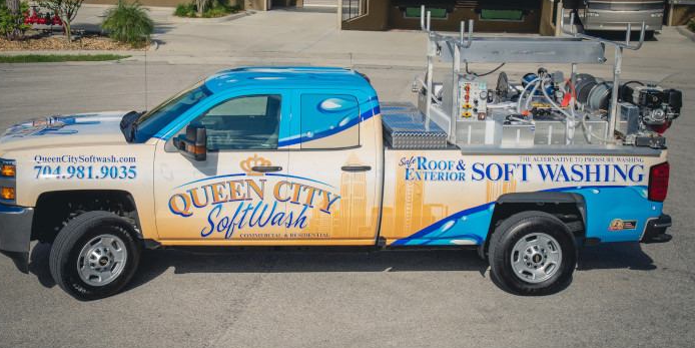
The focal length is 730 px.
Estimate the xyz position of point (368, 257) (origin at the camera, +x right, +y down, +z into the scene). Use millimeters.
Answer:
(200, 813, 7138)

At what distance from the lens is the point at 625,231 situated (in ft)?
21.0

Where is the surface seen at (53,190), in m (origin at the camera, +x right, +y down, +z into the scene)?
(-2.38, 0.13, 5.83)

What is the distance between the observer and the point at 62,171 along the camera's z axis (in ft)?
19.2

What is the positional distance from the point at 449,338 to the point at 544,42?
284 centimetres

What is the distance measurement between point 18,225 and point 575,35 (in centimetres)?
548

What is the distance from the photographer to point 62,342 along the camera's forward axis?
526 cm

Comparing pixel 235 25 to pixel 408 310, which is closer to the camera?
pixel 408 310

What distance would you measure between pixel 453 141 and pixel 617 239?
1.69m

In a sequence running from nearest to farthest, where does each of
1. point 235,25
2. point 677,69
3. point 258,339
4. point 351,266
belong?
point 258,339, point 351,266, point 677,69, point 235,25

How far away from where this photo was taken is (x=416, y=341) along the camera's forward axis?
5.46m

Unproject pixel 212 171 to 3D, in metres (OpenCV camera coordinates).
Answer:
(-1.10, -0.02, 5.93)

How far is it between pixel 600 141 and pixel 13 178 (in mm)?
5012

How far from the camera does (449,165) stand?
611 cm

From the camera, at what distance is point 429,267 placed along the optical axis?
693cm

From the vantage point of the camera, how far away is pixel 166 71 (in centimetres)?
1775

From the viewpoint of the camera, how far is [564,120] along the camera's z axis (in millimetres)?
6675

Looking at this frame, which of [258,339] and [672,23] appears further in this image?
[672,23]

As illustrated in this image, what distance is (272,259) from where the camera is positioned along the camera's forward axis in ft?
22.9

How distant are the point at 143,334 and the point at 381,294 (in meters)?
2.01

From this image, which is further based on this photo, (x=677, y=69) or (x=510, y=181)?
(x=677, y=69)

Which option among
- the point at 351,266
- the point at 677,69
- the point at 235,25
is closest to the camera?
the point at 351,266

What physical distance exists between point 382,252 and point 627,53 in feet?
57.3
